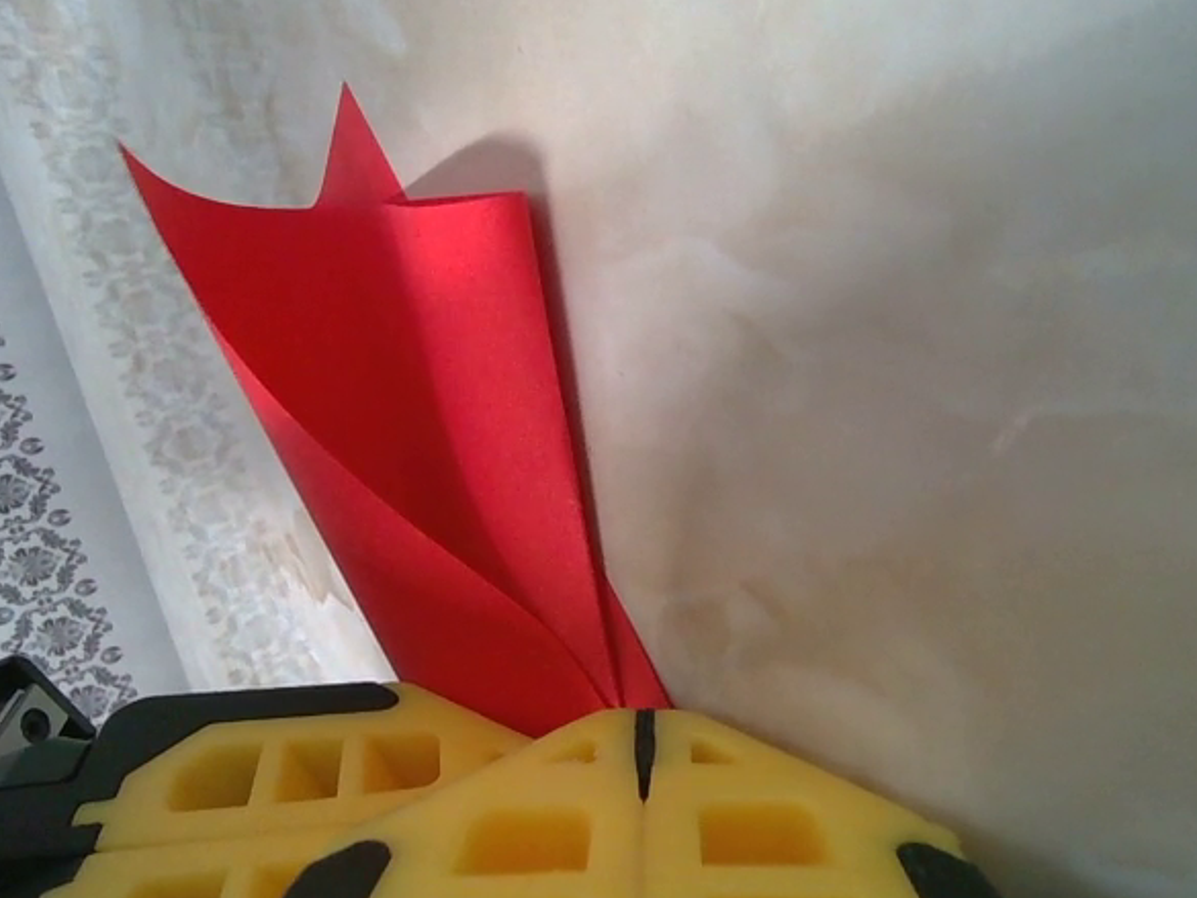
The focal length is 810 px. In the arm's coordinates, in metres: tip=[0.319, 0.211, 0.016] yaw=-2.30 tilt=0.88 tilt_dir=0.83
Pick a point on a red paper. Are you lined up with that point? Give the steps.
Red paper: at (377, 318)
Where the gripper would land if lowered straight down: (684, 731)
Offset right in the picture ≈ -0.049 m
Offset up in the picture ≈ 0.043 m
Picture right, in the arm's axes = (cos(yaw), sin(yaw)) = (cos(-2.30), sin(-2.30)) = (-0.666, -0.746)
Picture up, in the arm's axes = (-sin(yaw), cos(yaw)) = (0.746, -0.666)
Move = offset right × picture right + offset up × picture up = -0.049 × (-0.666, -0.746) + 0.043 × (0.746, -0.666) = (0.065, 0.008) m
Target = tip + move = (0.319, 0.211) + (0.065, 0.008) = (0.384, 0.219) m
Length of the move = √(0.065² + 0.008²) = 0.065 m
Lined up (within 0.02 m)? 0.065 ≥ 0.02, so no
